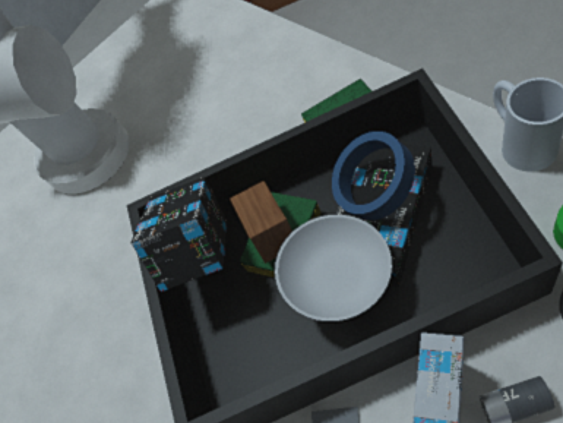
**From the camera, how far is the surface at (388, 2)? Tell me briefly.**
The camera depth at the surface at (388, 2) is 225.4 cm.

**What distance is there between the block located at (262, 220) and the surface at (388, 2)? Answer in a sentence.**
The distance from the block located at (262, 220) to the surface at (388, 2) is 196.2 cm.

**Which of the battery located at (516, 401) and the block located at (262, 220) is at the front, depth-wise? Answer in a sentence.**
Measured from the camera, the closer of the battery located at (516, 401) and the block located at (262, 220) is the battery.

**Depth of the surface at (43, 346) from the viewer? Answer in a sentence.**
Relative to the camera, the surface at (43, 346) sits at a depth of 68.4 cm.

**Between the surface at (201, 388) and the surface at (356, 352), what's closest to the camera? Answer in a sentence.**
Comparing the surface at (201, 388) with the surface at (356, 352), the nearer to the camera is the surface at (356, 352).

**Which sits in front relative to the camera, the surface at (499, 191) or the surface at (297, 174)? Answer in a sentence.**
Between the surface at (499, 191) and the surface at (297, 174), the one that comes first in depth is the surface at (499, 191).

